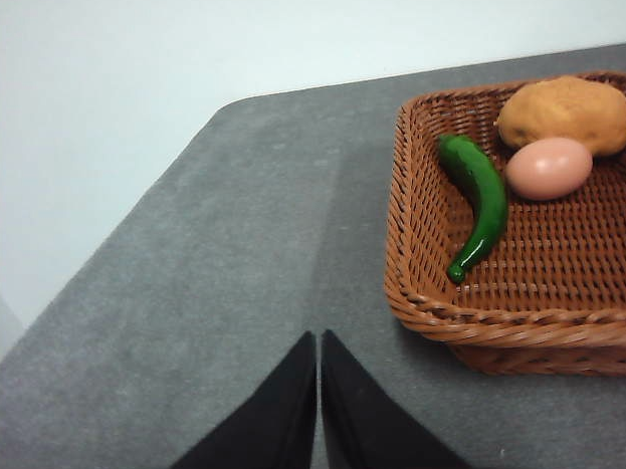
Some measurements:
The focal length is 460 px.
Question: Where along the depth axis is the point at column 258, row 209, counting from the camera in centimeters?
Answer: 42.8 cm

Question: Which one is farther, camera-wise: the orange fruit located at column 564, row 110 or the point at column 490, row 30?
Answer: the point at column 490, row 30

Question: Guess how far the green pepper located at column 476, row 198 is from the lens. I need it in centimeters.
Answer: 32.1 cm

